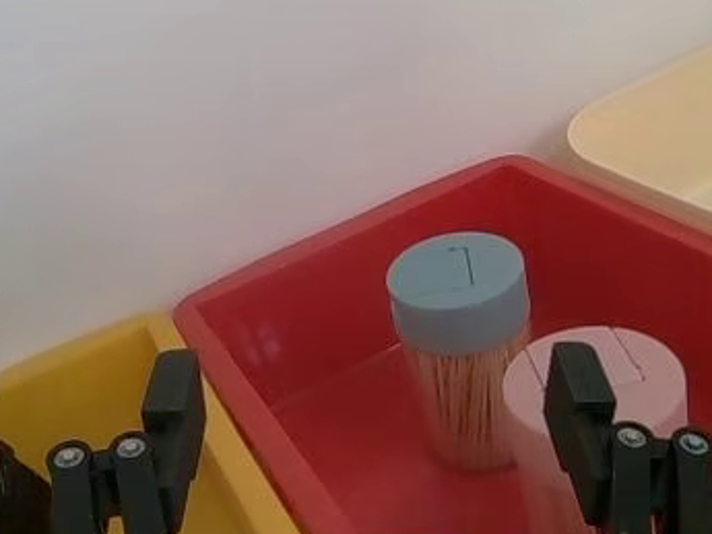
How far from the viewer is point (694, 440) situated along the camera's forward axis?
149mm

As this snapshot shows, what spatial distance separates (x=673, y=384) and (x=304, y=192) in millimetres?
203

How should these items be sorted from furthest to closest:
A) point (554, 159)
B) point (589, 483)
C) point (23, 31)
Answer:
point (554, 159) > point (23, 31) > point (589, 483)

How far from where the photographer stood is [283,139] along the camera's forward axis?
1.202 feet

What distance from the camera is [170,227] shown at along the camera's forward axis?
35.4cm

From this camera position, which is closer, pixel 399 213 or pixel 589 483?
pixel 589 483

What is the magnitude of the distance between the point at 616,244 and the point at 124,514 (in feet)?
0.873

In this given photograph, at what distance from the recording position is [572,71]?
431 mm

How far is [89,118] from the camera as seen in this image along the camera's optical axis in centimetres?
32.1

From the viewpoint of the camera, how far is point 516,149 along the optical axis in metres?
0.433

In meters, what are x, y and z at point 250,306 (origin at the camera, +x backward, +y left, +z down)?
(-0.368, 0.048, 0.018)

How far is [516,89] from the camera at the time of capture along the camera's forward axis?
419 millimetres

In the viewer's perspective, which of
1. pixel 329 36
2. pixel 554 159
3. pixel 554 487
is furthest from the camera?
pixel 554 159

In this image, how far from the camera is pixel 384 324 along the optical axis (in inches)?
16.02

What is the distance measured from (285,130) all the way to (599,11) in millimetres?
184

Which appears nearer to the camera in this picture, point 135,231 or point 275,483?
point 275,483

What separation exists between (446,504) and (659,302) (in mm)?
121

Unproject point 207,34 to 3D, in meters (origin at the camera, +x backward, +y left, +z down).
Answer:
(-0.333, 0.061, -0.095)

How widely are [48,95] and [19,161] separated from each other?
28mm

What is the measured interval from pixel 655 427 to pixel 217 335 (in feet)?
0.666

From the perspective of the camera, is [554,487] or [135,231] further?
[135,231]

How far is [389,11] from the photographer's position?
369mm

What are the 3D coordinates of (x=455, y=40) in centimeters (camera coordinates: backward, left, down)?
(-39.1, -4.7, -10.8)
